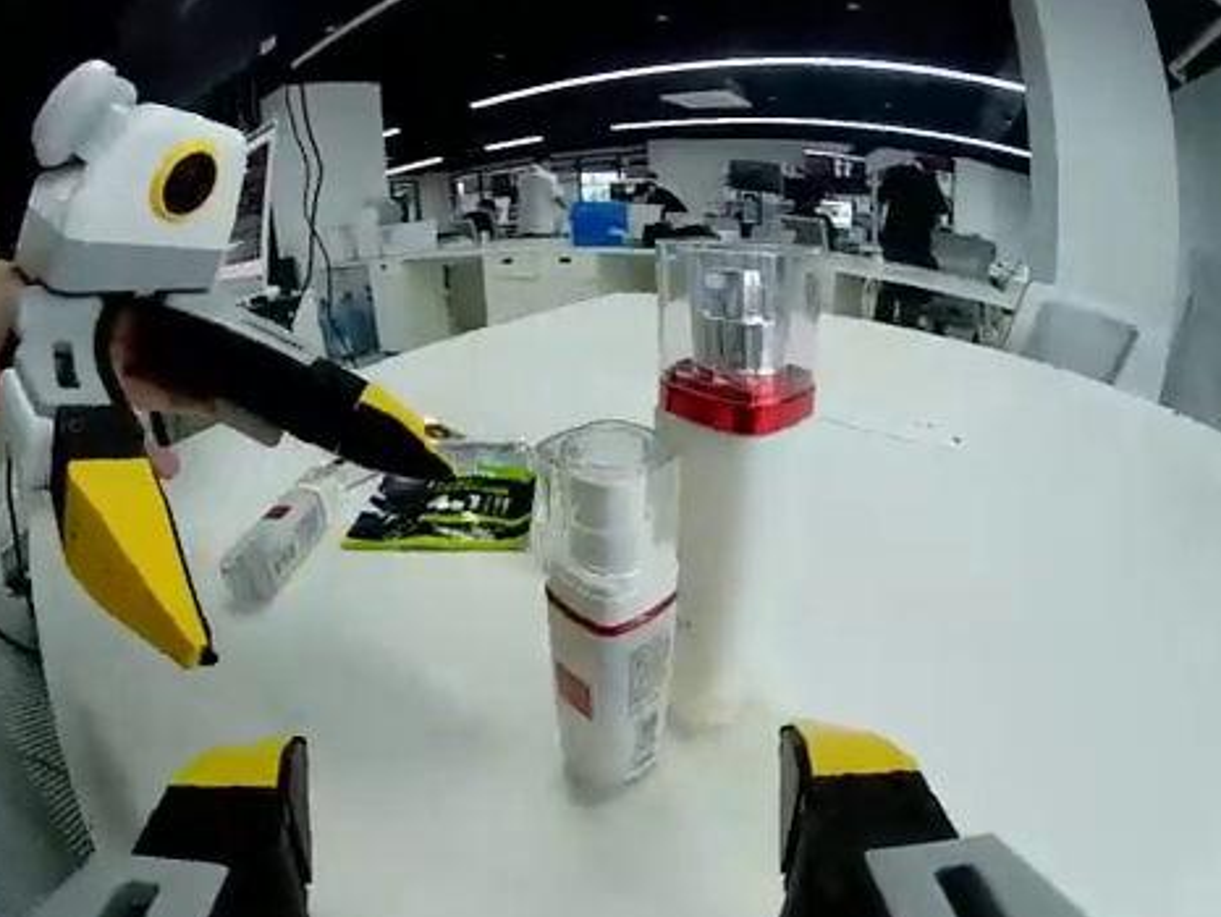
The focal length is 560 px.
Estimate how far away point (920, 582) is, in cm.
24.9
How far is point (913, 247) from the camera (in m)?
3.031
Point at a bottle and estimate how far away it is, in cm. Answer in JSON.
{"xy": [606, 535], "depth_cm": 12.7}
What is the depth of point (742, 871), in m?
0.139
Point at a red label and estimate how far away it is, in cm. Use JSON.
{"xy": [569, 685], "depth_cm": 15.1}
